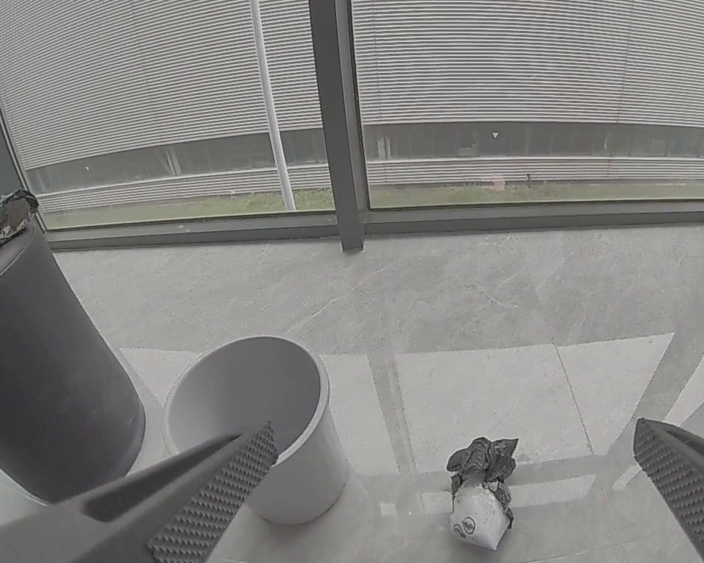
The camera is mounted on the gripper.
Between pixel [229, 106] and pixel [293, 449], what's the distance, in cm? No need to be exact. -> 103 centimeters
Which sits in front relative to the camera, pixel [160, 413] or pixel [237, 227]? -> pixel [160, 413]
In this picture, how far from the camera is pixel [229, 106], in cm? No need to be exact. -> 111 centimeters
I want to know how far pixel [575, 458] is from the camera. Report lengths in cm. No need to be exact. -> 56 centimeters
